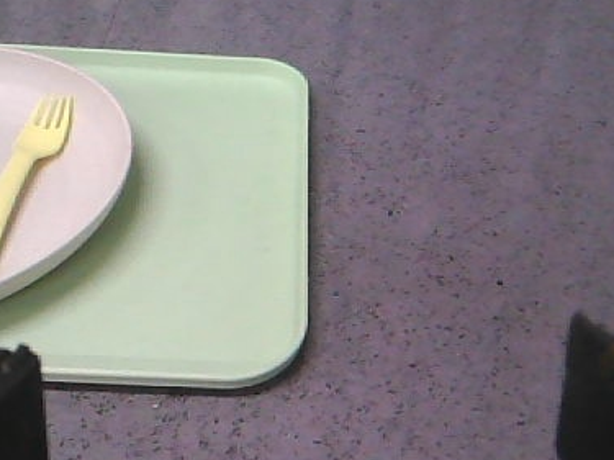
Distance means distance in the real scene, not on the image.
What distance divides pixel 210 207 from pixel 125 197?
0.047 metres

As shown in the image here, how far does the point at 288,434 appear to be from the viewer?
0.329 meters

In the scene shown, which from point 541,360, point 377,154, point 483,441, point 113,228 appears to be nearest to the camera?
point 483,441

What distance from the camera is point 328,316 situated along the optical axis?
1.237ft

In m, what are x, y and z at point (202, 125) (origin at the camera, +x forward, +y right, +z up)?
(0.481, -0.063, 0.063)

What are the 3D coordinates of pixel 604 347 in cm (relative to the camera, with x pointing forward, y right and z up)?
(10.8, 3.9, -1.5)

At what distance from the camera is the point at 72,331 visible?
1.176ft

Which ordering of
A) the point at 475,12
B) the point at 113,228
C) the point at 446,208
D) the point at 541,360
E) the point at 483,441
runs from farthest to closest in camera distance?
the point at 475,12, the point at 446,208, the point at 113,228, the point at 541,360, the point at 483,441

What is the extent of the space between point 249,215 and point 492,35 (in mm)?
272

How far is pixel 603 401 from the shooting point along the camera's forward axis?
10.4cm

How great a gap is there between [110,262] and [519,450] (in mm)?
203

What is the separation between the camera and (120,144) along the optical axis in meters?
0.423

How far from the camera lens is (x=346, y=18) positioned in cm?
59.8

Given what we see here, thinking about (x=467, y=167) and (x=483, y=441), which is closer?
(x=483, y=441)

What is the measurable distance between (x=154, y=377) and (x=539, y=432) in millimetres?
158

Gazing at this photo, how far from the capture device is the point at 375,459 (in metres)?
0.324

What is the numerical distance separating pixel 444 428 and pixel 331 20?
0.352 metres

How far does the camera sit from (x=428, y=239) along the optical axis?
420 mm

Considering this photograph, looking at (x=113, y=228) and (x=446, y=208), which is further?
(x=446, y=208)

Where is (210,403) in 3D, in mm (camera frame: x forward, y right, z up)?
(338, -40, -71)

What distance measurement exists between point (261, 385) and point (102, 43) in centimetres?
31.1

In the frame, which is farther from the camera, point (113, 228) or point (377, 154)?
point (377, 154)

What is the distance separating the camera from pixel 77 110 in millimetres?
462
